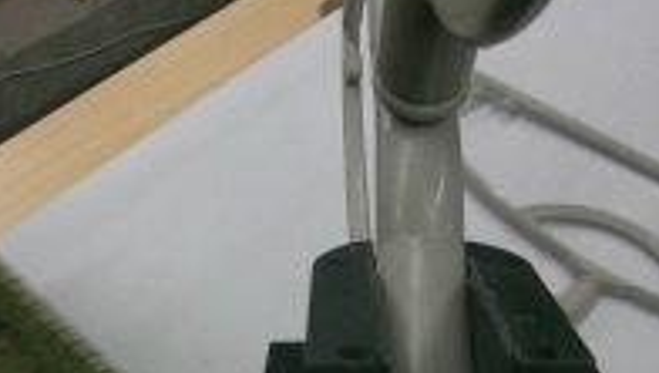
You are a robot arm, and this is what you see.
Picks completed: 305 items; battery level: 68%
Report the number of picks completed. 305 items
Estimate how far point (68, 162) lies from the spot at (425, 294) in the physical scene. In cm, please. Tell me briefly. Around 46.0 cm, point to point.
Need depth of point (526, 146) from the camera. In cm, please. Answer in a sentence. Its depth is about 47.6 cm.
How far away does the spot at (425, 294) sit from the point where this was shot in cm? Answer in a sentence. The spot at (425, 294) sits about 10.0 cm away.
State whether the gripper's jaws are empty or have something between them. Something is between them
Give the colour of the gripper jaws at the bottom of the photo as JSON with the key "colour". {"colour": "black"}
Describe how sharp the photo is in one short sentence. The photo is soft and slightly blurry, with little fine detail.
